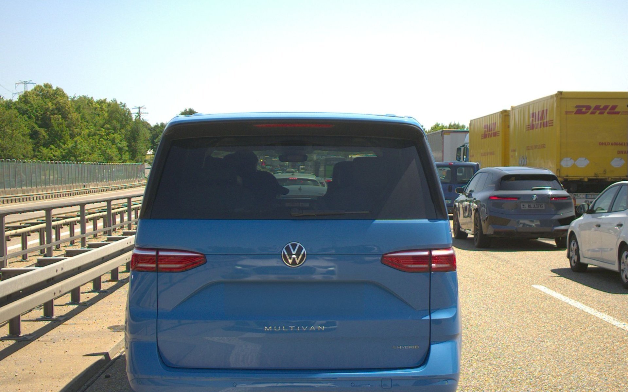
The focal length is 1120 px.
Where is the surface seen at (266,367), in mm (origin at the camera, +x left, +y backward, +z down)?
(239, -5839, 909)

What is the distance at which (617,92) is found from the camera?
3431 cm

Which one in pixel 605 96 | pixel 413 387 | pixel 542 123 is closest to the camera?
pixel 413 387

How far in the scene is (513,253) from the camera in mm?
21708

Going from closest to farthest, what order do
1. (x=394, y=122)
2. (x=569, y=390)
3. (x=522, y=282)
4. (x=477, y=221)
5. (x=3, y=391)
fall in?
(x=394, y=122)
(x=3, y=391)
(x=569, y=390)
(x=522, y=282)
(x=477, y=221)

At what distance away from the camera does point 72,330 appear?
1039 cm

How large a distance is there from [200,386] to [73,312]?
633 cm

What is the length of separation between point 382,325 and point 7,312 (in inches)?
131

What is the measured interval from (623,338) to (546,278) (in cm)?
611

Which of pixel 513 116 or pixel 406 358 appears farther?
pixel 513 116

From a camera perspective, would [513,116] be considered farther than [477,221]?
Yes

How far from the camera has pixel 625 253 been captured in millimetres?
15451

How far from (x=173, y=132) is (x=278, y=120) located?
59 cm

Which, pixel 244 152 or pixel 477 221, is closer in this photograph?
pixel 244 152

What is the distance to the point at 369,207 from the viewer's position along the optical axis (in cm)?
610

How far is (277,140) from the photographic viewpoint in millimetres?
5918

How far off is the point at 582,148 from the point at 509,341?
25.0 metres

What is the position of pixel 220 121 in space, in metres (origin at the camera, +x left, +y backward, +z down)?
(0.52, -6.37, -0.40)

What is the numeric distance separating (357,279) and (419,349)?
499 millimetres

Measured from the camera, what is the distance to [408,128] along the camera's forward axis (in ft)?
19.1

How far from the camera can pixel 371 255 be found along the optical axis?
5.83m

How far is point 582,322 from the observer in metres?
11.8

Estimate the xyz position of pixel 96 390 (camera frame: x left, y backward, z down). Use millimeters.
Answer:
(1520, -7911, 1390)
